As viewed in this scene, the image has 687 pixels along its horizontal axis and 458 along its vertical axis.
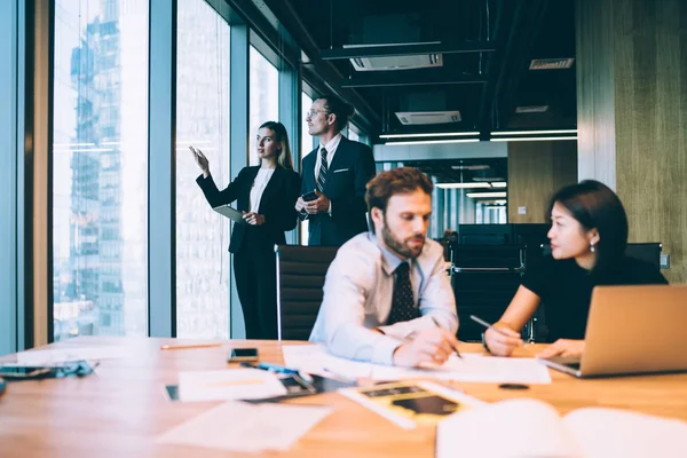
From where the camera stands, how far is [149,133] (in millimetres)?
3754

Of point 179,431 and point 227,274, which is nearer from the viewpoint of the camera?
point 179,431

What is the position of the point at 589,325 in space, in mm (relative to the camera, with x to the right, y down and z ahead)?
(519, 205, 1244)

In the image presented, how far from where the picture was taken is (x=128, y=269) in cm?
356

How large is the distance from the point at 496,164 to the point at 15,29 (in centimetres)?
1170

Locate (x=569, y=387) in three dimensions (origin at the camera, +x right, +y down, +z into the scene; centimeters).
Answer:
(48, 34, 125)

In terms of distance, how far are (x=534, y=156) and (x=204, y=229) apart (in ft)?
26.9

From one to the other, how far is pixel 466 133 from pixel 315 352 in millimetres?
7538

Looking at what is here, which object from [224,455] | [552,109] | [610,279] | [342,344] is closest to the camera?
[224,455]

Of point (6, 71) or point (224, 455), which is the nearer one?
point (224, 455)

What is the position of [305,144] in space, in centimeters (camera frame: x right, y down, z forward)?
(-45, -99, 693)

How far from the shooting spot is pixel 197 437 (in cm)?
94

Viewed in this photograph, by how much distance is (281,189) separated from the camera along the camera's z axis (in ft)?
11.3

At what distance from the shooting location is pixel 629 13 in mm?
3920

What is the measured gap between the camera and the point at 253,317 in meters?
3.36

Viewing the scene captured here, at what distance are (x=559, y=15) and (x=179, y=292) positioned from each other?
4520 millimetres

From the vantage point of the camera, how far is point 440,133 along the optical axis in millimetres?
9109

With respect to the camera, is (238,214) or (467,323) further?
(467,323)

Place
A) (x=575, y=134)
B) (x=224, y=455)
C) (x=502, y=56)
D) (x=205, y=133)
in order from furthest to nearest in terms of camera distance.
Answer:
(x=575, y=134), (x=502, y=56), (x=205, y=133), (x=224, y=455)

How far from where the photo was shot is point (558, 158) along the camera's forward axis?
10914mm

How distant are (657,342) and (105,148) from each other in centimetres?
287

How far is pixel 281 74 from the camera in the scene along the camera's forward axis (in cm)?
605

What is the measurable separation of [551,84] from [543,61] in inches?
82.6
